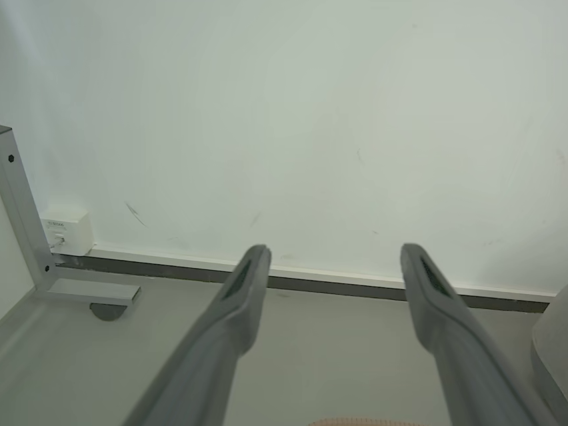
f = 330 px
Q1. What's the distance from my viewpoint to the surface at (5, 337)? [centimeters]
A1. Estimated at 62.6 cm.

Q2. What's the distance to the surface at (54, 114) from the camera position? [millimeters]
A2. I'd estimate 671 mm.

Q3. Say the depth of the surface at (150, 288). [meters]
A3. 0.799 m from the camera.

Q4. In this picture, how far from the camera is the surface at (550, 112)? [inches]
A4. Maybe 22.3 in.

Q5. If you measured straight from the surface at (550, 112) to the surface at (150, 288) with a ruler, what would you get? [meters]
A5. Estimated: 0.940 m.

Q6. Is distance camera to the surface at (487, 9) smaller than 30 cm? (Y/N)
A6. N

